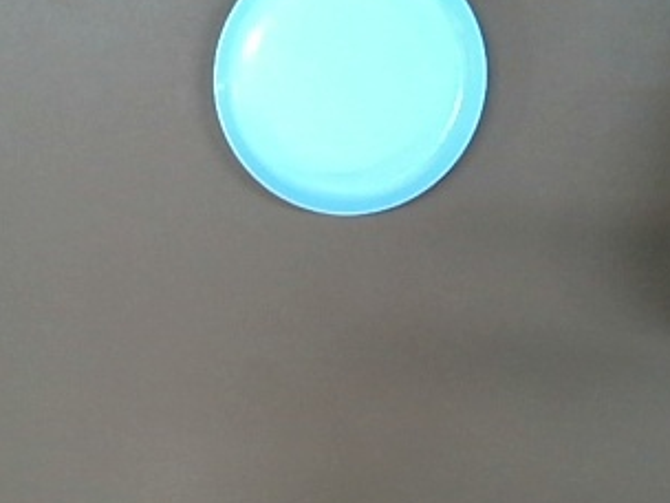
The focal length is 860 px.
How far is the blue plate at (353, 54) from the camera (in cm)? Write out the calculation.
True size ≈ 18.6 cm
Edges: (214, 77), (485, 77)
Apparent size = 485 - 214 = 271 px
Depth = focal length * true size / apparent size = 860 * 18.6 / 271 = 59.0 cm
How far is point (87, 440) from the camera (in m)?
0.670
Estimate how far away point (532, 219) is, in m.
0.611
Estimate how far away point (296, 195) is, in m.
0.606
